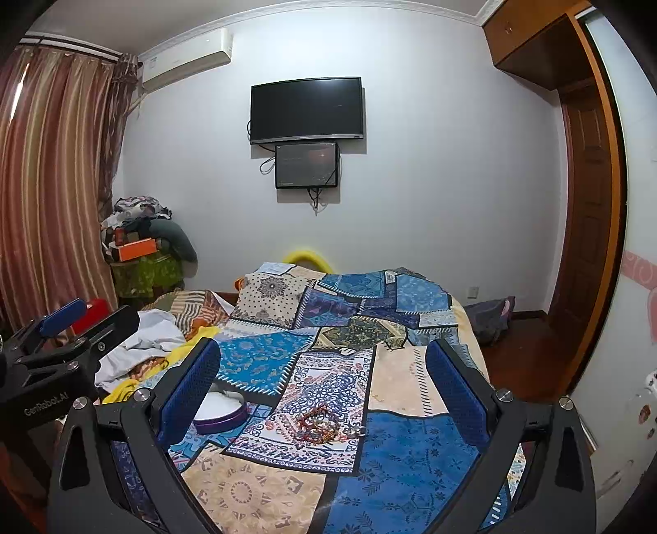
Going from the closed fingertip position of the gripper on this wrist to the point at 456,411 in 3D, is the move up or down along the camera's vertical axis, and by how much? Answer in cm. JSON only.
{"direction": "down", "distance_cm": 1.8}

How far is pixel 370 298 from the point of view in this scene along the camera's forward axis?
2.991 feet

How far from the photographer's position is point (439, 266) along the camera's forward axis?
5.335ft

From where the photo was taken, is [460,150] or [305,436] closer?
[305,436]

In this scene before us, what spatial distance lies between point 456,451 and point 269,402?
0.320 metres

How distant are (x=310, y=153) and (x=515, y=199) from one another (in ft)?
4.917

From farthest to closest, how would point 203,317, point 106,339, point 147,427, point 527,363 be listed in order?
point 527,363 > point 203,317 > point 106,339 > point 147,427

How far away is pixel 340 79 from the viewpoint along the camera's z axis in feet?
4.131

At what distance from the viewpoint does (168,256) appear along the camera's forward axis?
5.314 feet

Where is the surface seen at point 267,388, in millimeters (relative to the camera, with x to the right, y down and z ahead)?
(-99, 221, 437)

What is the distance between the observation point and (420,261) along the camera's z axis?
1.635m

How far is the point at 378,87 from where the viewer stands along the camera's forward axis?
4.285 ft

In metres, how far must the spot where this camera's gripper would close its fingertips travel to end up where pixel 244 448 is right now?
0.253

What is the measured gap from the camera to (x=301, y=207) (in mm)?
1622

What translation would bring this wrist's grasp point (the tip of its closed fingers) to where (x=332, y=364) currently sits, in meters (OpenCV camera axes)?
(0.024, 0.152, 0.363)

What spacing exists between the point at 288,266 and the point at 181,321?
57.9cm

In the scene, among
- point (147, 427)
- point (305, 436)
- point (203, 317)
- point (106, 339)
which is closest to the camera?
point (147, 427)

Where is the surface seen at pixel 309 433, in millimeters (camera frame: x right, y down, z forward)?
(-15, 223, 299)

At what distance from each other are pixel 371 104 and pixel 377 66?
311 mm

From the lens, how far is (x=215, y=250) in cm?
178.6

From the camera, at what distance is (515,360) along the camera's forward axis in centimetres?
123.5

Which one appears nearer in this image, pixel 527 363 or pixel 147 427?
pixel 147 427

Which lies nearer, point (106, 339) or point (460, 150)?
point (106, 339)

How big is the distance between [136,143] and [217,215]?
113.6 cm

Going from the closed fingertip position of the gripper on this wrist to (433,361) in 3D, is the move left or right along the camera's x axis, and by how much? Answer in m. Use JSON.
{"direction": "right", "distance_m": 0.052}

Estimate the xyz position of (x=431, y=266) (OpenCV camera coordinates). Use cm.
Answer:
(77.0, -3.6, 163.4)

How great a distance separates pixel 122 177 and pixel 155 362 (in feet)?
6.529
